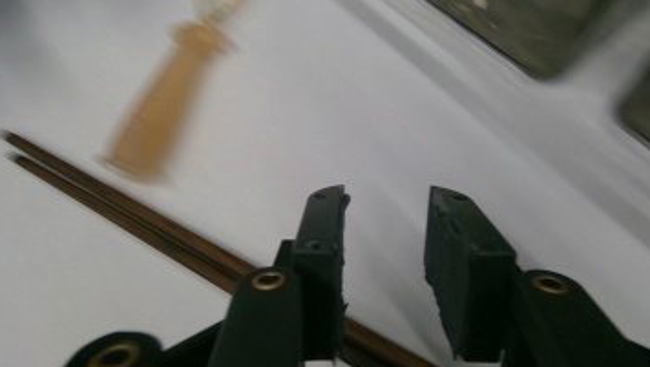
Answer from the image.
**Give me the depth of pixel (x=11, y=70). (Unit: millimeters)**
about 218 mm

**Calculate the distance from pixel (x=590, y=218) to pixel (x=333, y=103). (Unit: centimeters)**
about 10.7 cm

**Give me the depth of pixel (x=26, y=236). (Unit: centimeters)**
about 17.1 cm

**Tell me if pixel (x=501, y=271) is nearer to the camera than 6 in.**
yes

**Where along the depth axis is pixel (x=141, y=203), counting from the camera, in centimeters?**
about 16.7 cm

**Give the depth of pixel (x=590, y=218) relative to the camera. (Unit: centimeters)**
about 13.1 cm

